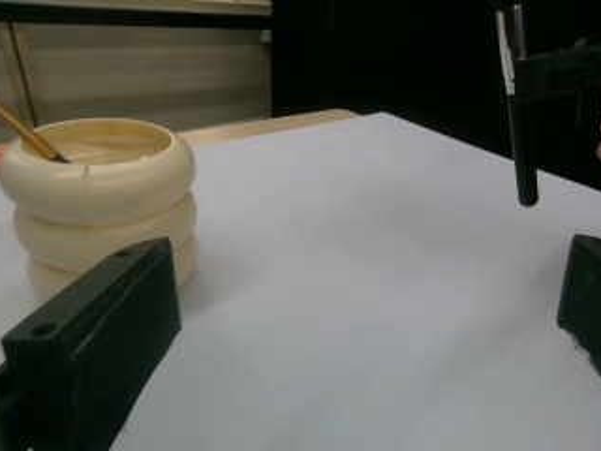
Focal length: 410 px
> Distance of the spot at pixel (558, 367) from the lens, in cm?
It's 25.1 cm away.
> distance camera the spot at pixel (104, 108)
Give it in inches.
Looks like 59.3 in.
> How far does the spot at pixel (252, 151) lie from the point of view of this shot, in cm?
51.5 cm.
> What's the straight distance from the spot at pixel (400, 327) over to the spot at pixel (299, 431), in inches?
They're about 4.0 in apart.
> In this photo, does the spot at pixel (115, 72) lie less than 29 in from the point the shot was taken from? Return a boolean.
False
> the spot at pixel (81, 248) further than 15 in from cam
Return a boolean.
False
